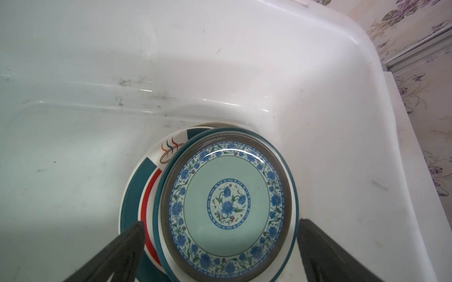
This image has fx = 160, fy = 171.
Is the gripper lined up with the floral plate seen at (x=226, y=198) to within 0.04 m? -> nope
Tell me how much farther the gripper must advance to line up with the floral plate seen at (x=226, y=198). Round it. -> 0.08 m
